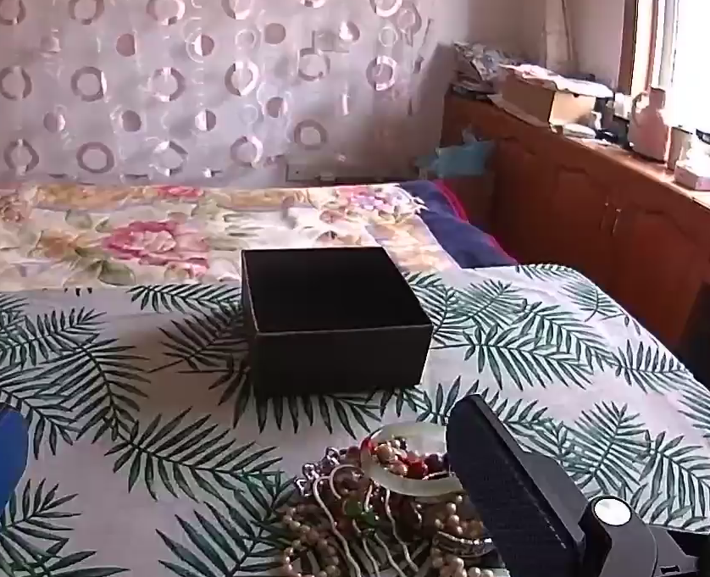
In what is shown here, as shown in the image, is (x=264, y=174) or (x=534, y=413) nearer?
(x=534, y=413)

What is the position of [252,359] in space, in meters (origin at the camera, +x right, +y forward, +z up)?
(-0.070, 0.354, -0.050)

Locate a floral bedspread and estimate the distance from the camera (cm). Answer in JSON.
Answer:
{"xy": [171, 231], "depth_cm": 124.9}

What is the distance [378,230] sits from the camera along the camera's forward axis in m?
1.393

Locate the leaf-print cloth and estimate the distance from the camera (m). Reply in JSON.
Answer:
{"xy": [154, 528], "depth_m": 0.254}

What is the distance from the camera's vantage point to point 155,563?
23.5 cm

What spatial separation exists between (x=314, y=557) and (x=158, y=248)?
40.17 inches

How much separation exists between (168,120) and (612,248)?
1757mm

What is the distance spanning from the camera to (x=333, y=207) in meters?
1.488

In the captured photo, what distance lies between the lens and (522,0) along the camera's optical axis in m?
2.082

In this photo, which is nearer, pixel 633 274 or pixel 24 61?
pixel 633 274

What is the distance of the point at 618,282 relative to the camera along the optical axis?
1.516m

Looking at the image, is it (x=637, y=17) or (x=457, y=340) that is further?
(x=637, y=17)

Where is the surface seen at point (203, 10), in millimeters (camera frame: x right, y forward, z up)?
(-563, 1811, 1117)

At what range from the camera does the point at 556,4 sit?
1.913m

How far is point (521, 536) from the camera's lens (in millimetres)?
82

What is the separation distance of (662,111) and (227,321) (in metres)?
1.673

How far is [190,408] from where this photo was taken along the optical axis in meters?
0.343

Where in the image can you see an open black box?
(334, 320)

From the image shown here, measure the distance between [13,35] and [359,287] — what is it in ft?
6.520
